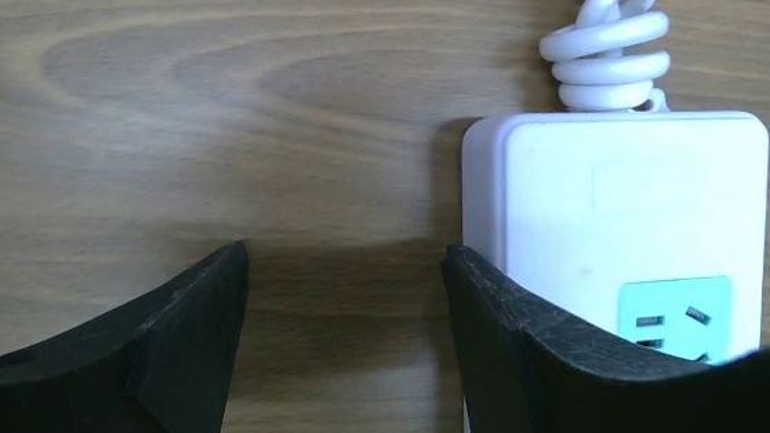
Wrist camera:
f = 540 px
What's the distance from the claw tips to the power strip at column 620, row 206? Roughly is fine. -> roughly 7 centimetres
